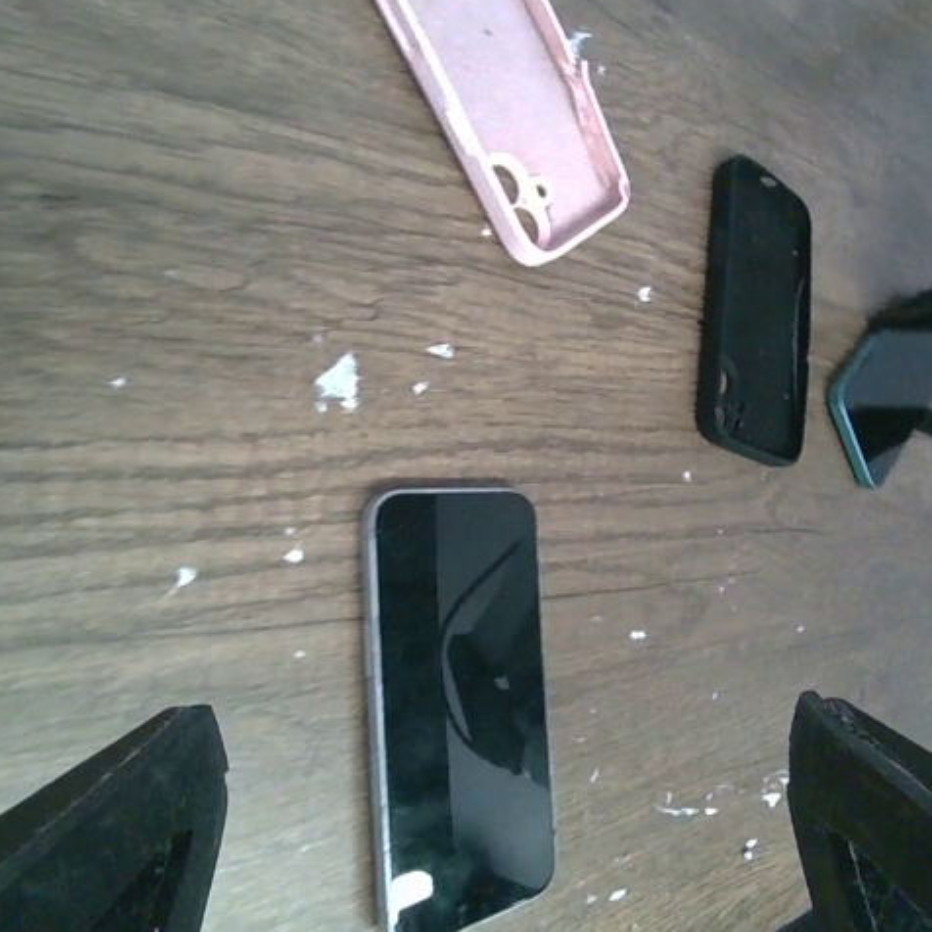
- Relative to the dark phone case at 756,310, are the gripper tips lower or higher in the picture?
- In the picture, the gripper tips appear lower than the dark phone case at 756,310.
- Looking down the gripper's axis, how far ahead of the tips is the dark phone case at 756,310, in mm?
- About 318 millimetres, forward only.
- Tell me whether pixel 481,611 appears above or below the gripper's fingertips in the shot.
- In the shot, pixel 481,611 is above the gripper's fingertips.
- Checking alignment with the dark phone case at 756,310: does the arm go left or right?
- For the dark phone case at 756,310, it's right.
